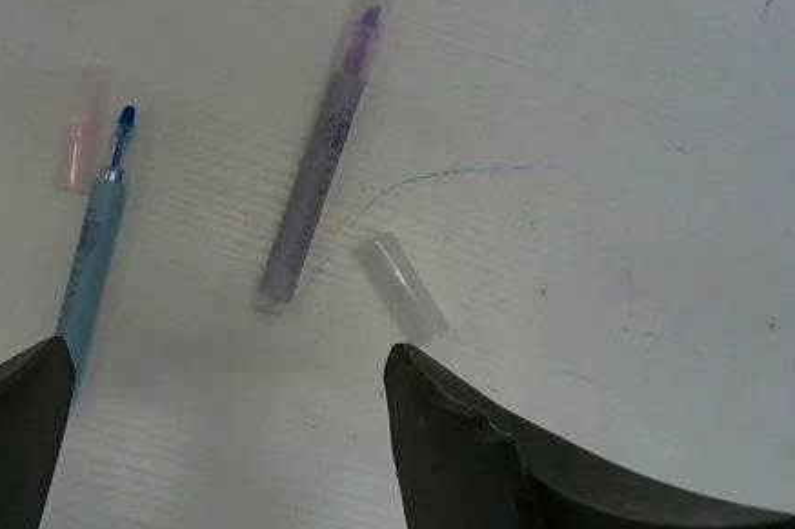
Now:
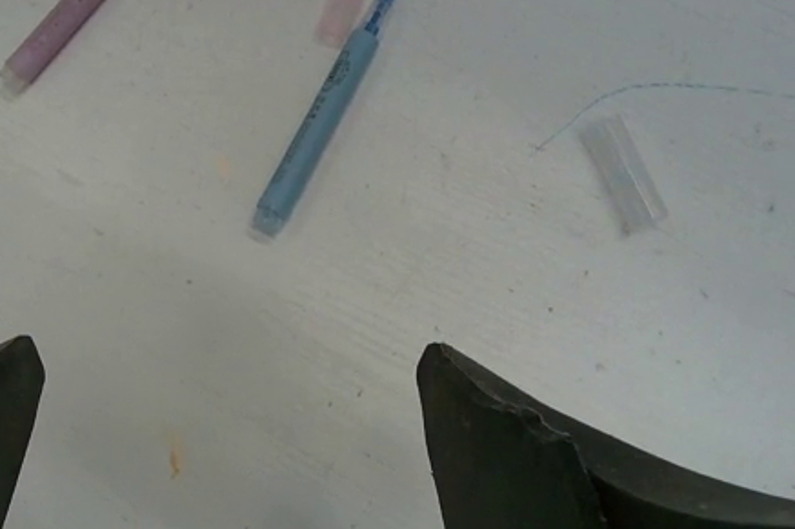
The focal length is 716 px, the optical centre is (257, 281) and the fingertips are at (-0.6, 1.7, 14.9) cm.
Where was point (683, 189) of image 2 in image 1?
[460, 288]
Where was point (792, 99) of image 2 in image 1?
[553, 169]
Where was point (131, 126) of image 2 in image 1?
out of view
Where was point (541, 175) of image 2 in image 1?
[324, 299]
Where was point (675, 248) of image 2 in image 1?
[461, 348]
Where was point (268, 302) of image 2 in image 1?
[75, 493]
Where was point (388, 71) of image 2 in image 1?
[145, 211]
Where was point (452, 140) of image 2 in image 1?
[227, 279]
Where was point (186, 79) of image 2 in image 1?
out of view
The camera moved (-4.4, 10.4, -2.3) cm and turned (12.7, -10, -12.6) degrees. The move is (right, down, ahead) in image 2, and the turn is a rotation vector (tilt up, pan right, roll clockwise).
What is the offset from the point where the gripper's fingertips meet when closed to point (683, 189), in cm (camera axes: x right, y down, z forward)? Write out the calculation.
Same point in image 1: (460, 288)
Lens distortion: small
Corrected for the turn = (460, 288) rotated by (-12.7, 10, 12.6) degrees = (587, 519)
Shift in y = 519 - 189 = 330 px
Pixels from centre = 519 - 281 = 238 px
Depth = (focal length * move down - pixels from centre * move ahead) / shift = (716 * 10.4 - 238 * (-2.3)) / 330 = (7446.4 - (-547.4)) / 330 = 7993.8 / 330 = 24.2 cm
Right of the camera ≈ 14.6 cm
Down from the camera ≈ -3.1 cm
Offset = (right, down, depth) - fingertips = (14.6, -3.1, 24.2) - (-0.6, 1.7, 14.9) = (15.2, -4.8, 9.3) cm
Between the fingers? no
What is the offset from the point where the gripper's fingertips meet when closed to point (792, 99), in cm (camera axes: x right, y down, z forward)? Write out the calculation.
Same point in image 1: (553, 169)
Lens distortion: small
Corrected for the turn = (553, 169) rotated by (-12.7, 10, 12.6) degrees = (713, 413)
Shift in y = 413 - 99 = 314 px
Pixels from centre = 413 - 281 = 132 px
Depth = (focal length * move down - pixels from centre * move ahead) / shift = (716 * 10.4 - 132 * (-2.3)) / 314 = (7446.4 - (-303.6)) / 314 = 7750 / 314 = 24.7 cm
Right of the camera ≈ 18.8 cm
Down from the camera ≈ -6.4 cm
Offset = (right, down, depth) - fingertips = (18.8, -6.4, 24.7) - (-0.6, 1.7, 14.9) = (19.4, -8.1, 9.8) cm
Between the fingers? no
